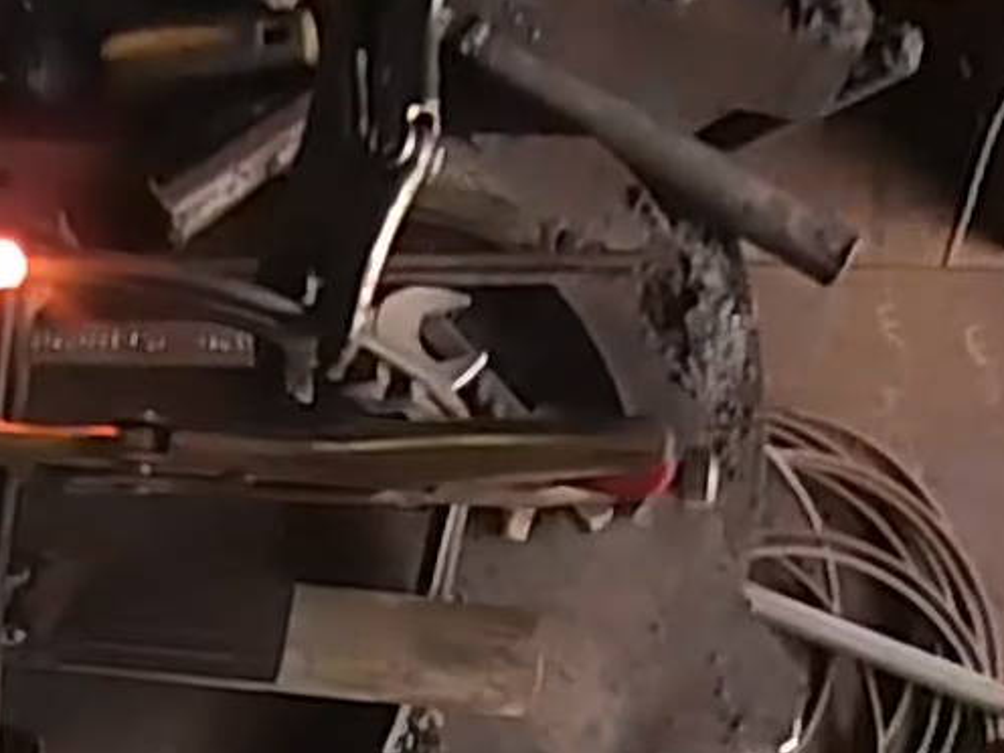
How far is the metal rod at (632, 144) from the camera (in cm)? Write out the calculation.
Endpoints: (449, 42), (850, 265)
Physical span: about 16.4 cm
Span in pixels = sqrt((850 - 449)^2 + (265 - 42)^2) = 459 px
Focal length: about 1430 px
Distance = focal length * physical span / span in pixels = 1430 * 16.4 / 459 = 51.1 cm
